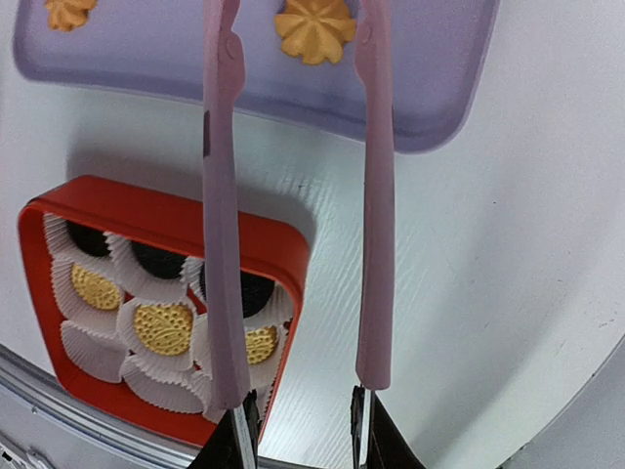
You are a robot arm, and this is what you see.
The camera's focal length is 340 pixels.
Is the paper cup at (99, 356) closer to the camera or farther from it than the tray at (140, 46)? Farther.
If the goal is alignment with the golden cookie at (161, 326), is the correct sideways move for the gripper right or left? Left.
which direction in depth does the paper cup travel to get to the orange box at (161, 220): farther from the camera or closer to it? Closer.
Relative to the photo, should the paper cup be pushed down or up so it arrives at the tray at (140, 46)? Up.
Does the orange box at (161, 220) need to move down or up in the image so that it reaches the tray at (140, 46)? Up.
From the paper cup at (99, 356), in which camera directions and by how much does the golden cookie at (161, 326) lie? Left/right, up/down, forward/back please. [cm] 7.8 centimeters right, 4.0 centimeters up and 2.1 centimeters back.
